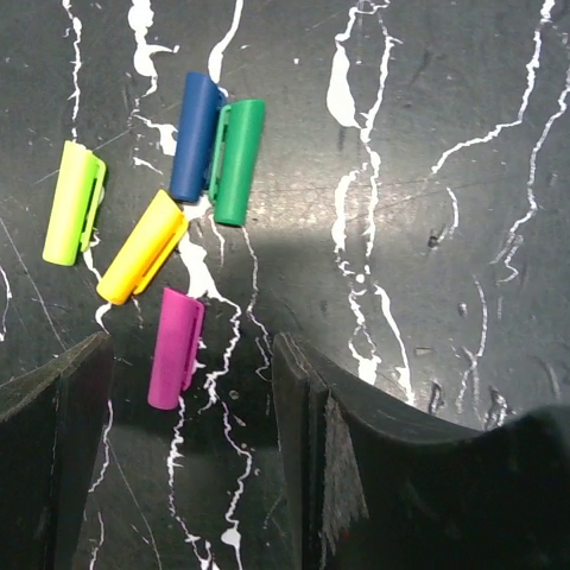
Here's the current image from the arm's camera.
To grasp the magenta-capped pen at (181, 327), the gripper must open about 1.4 centimeters.
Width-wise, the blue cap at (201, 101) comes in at 1.2 centimeters.
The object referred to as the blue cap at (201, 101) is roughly 4.1 centimeters long.
